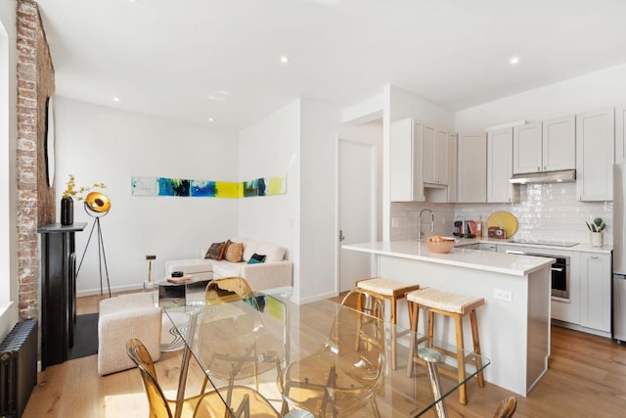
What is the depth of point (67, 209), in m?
3.02
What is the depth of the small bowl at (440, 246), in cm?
277.9
